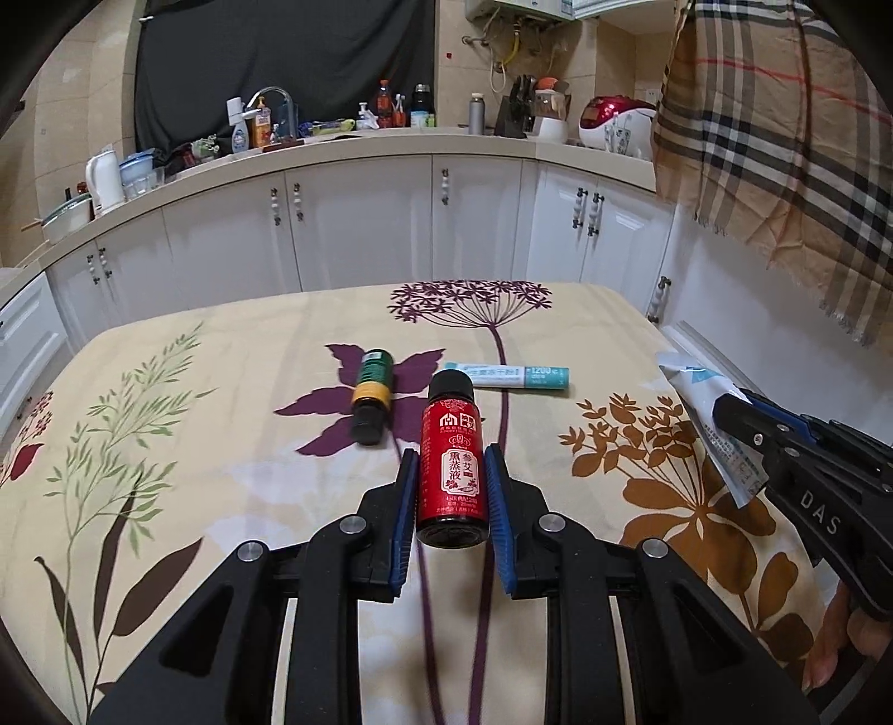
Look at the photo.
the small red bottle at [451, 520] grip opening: 2.1 centimetres
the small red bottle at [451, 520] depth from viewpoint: 9.4 centimetres
